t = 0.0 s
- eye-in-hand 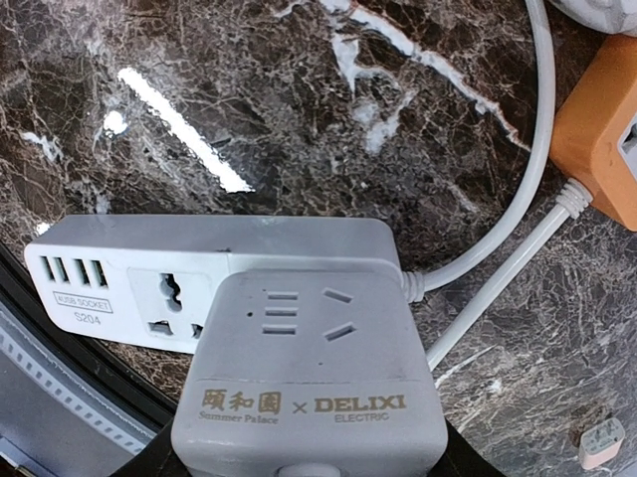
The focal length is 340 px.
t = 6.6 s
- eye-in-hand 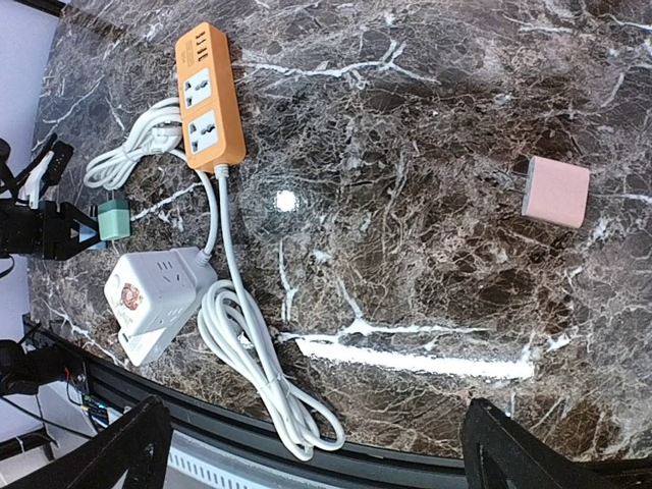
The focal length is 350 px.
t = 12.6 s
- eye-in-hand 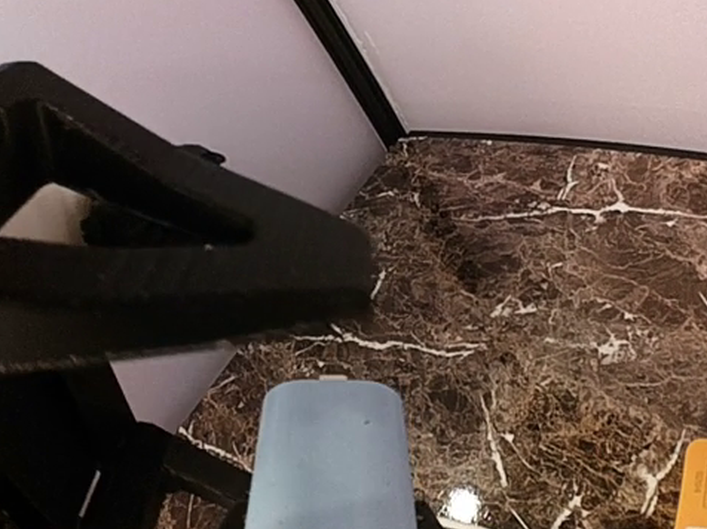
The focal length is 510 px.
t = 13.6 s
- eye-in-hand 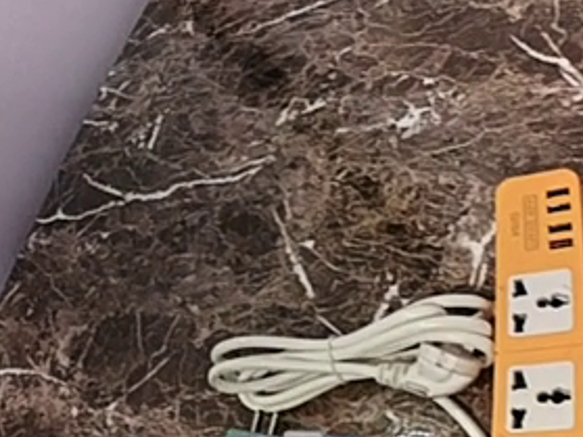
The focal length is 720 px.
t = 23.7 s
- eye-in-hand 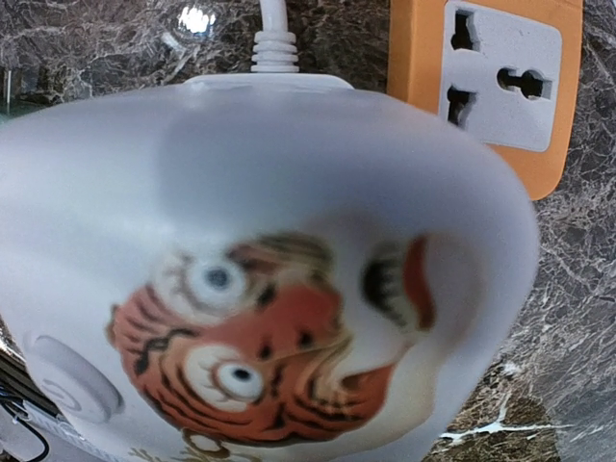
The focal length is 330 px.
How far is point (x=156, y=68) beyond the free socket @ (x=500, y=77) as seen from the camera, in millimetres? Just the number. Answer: 33
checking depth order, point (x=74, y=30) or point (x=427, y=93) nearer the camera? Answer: point (x=427, y=93)
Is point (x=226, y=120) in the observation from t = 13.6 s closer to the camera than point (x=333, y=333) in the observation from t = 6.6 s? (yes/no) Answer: no
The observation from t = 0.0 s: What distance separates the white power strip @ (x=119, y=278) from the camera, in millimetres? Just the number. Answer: 113
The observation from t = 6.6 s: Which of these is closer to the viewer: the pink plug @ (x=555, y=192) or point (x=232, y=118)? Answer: pink plug @ (x=555, y=192)
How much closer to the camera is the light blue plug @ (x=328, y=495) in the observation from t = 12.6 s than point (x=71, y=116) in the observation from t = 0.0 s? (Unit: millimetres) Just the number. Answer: 43
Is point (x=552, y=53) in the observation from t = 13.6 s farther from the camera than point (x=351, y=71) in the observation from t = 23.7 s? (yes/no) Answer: yes
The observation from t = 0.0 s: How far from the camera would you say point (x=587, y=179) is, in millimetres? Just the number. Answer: 89
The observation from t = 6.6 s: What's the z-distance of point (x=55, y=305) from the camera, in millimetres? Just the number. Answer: 488
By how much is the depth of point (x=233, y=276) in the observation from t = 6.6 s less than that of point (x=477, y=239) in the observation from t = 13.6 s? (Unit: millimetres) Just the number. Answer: 122
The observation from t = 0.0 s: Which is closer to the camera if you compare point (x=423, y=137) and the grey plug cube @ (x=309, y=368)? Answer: grey plug cube @ (x=309, y=368)
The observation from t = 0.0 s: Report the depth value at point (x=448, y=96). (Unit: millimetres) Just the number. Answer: 106
